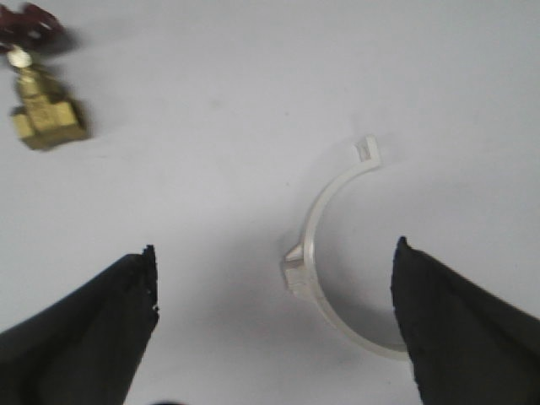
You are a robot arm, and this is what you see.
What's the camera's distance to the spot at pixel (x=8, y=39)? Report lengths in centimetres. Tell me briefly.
The spot at pixel (x=8, y=39) sits 22.9cm from the camera.

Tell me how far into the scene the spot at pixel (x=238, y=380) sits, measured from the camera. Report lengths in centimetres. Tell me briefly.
From the lens, the spot at pixel (x=238, y=380) is about 24.6cm away.

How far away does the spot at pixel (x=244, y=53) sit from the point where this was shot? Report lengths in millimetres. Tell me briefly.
The spot at pixel (x=244, y=53) appears at a camera distance of 279mm.

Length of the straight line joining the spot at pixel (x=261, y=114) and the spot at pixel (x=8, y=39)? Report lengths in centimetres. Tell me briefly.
distance from the spot at pixel (x=261, y=114) to the spot at pixel (x=8, y=39) is roughly 14.9cm

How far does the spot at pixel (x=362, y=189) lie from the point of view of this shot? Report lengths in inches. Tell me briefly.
In this image, the depth of the spot at pixel (x=362, y=189) is roughly 10.6in.

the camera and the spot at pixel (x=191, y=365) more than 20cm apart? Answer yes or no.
Yes

